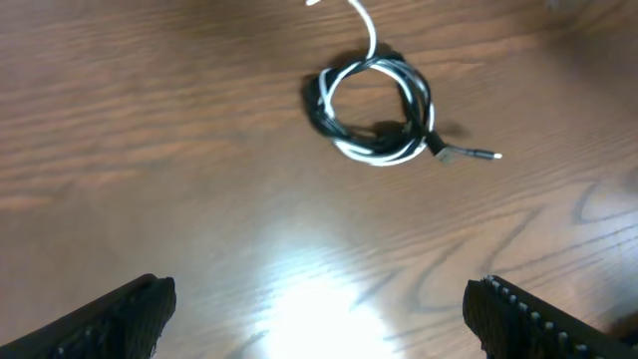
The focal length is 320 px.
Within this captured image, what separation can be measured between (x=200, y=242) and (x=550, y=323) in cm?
29.0

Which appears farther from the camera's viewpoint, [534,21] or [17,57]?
[534,21]

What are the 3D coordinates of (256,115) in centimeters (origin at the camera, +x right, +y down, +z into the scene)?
(-6.2, -6.2, 31.2)

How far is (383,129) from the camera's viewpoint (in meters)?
0.339

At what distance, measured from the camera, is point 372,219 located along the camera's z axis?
1.117 feet

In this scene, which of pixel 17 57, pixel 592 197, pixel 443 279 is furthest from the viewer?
pixel 592 197

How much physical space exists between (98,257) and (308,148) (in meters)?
0.217

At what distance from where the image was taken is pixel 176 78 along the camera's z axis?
296 millimetres

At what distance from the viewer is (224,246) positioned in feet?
1.020

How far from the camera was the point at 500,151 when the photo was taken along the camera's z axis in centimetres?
37.0

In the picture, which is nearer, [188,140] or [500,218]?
[188,140]

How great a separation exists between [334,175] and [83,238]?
0.777 ft

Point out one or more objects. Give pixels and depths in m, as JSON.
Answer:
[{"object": "thin plug", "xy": [482, 155], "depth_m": 0.333}]

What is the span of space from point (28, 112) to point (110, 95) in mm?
65

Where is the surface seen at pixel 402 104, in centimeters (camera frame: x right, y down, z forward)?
(8.5, -8.0, 34.2)

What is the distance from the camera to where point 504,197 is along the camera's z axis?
373 millimetres

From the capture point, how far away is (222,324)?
314mm

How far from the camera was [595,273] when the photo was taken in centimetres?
40.5
